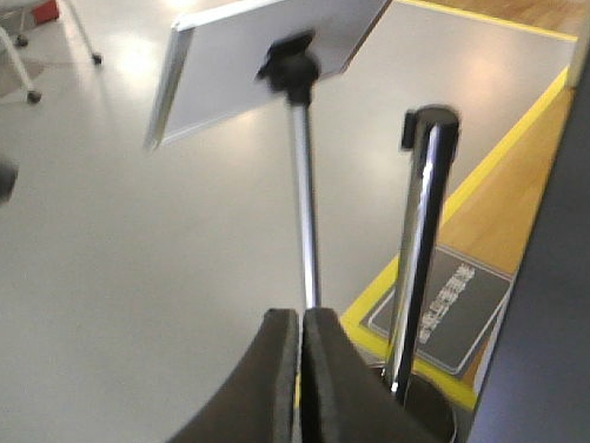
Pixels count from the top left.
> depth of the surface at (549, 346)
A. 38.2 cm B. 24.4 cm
A
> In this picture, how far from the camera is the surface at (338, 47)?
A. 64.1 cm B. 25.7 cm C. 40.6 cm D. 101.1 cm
A
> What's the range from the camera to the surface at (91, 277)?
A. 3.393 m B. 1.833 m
B
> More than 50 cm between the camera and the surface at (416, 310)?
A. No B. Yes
B
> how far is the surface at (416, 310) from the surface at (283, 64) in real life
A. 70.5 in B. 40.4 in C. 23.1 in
C
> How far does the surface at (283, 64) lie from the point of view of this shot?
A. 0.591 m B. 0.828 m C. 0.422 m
A
